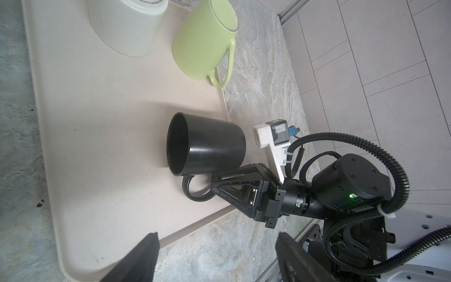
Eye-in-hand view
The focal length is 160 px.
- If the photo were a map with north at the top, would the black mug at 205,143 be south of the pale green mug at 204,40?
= yes
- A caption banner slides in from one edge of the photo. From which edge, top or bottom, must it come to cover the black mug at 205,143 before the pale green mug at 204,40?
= bottom
